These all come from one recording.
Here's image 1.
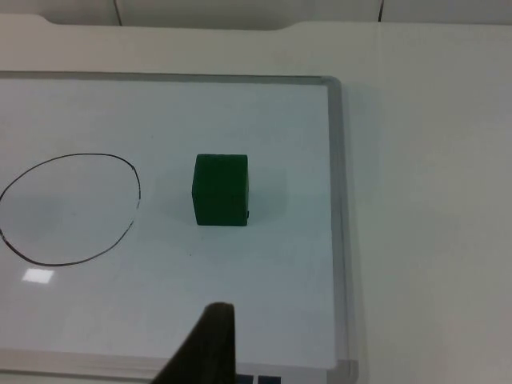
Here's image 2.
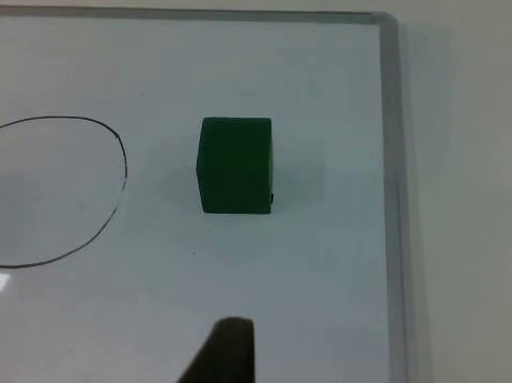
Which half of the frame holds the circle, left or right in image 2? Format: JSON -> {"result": "left"}
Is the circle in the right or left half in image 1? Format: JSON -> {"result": "left"}
